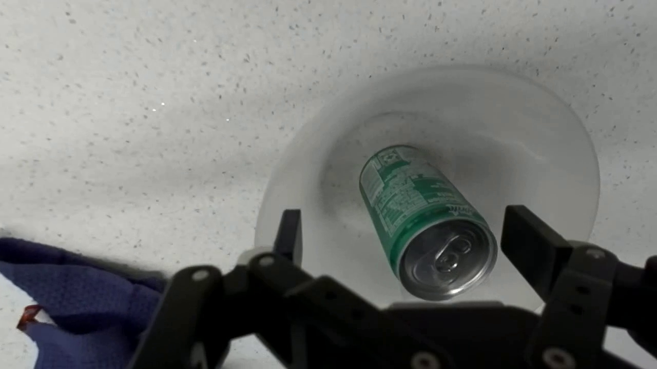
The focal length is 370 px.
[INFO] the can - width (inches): 2.1
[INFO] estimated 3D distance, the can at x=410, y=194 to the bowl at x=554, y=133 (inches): 6.3
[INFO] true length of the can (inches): 4.2
